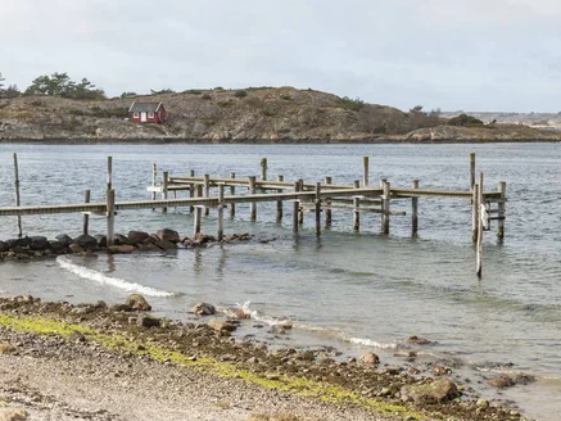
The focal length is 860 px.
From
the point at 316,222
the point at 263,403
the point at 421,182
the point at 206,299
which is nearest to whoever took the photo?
the point at 263,403

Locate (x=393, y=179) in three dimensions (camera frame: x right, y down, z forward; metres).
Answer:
(9.56, -2.66, 72.26)

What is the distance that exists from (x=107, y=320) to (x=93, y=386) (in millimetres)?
5821

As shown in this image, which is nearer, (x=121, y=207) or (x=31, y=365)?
(x=31, y=365)

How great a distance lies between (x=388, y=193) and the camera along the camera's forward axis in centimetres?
3496

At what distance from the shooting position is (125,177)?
2863 inches

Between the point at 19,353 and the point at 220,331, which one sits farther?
the point at 220,331

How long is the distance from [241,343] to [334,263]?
1138 cm

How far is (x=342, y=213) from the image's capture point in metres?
44.2

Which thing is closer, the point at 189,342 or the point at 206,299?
the point at 189,342

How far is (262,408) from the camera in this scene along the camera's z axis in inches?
460

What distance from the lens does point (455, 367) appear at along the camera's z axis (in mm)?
14915

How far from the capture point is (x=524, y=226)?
126ft

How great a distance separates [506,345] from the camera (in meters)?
16.6

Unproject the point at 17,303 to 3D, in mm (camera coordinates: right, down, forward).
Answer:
(-5872, 2078, 19465)

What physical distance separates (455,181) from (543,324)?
49.6 metres

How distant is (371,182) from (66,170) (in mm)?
29910

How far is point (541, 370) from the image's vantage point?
14735mm

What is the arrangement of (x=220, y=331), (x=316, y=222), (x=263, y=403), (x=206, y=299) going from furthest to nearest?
(x=316, y=222)
(x=206, y=299)
(x=220, y=331)
(x=263, y=403)

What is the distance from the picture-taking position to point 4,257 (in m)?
26.7

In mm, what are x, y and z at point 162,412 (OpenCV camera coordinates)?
(-1509, 2588, 11089)

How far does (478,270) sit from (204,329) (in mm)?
10037

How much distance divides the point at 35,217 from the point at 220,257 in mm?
16294
